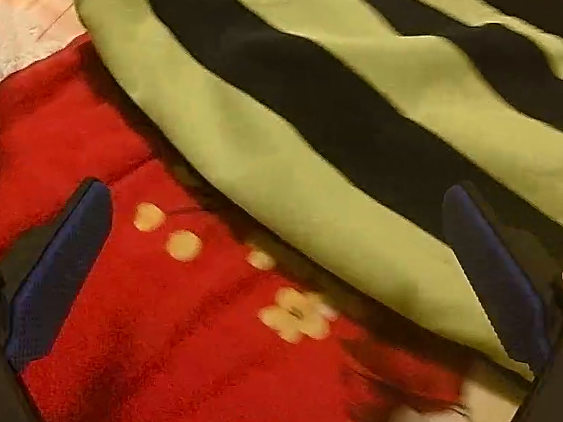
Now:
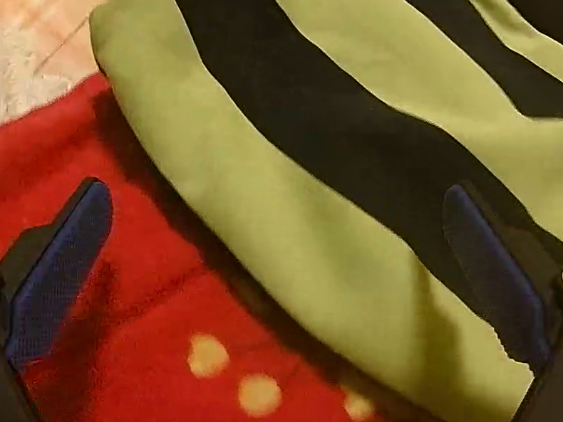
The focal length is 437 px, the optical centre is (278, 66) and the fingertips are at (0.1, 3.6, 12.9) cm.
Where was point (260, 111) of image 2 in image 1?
[192, 42]
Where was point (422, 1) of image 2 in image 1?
out of view
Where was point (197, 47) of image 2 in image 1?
[149, 3]
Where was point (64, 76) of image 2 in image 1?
[59, 40]
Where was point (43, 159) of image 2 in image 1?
[40, 95]
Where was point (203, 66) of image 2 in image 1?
[154, 16]
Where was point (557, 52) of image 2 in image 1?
out of view
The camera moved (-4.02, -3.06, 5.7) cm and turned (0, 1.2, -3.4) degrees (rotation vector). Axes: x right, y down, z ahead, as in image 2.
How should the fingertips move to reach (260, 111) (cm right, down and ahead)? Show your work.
Same point in image 1: (192, 42)
Lens distortion: small
With the camera's turn undone = (192, 42) rotated by (0, -1.2, 3.4) degrees = (184, 37)
Disparity in x = 184 - 260 = -76 px
Pixels from centre = 184 - 278 = -94 px
Depth = (focal length · move right - pixels from centre · move ahead) / disparity = (437 · (-4.02) - (-94) · 5.7) / (-76) = (-1756.74 - (-535.8)) / (-76) = -1220.94 / (-76) = 16.1 cm
Right of the camera = (x - centre x) · depth / focal length = (260 - 278) · 16.1 / 437 = -0.7 cm
Down from the camera = (y - centre y) · depth / focal length = (111 - 66) · 16.1 / 437 = 1.7 cm
Offset = (right, down, depth) - fingertips = (-0.7, 1.7, 16.1) - (0.1, 3.6, 12.9) = (-0.8, -1.9, 3.2) cm
If I closed now, would that point be between the fingertips? no
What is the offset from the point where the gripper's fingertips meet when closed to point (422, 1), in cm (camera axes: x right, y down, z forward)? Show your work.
Same point in image 1: out of view, so can't triangulate
Estimated depth ≈ 18.4 cm
Right of the camera ≈ 6.4 cm
Down from the camera ≈ -2.9 cm
Offset = (right, down, depth) - fingertips = (6.4, -2.9, 18.4) - (0.1, 3.6, 12.9) = (6.3, -6.5, 5.5) cm
If I closed now, would that point be between the fingertips? no
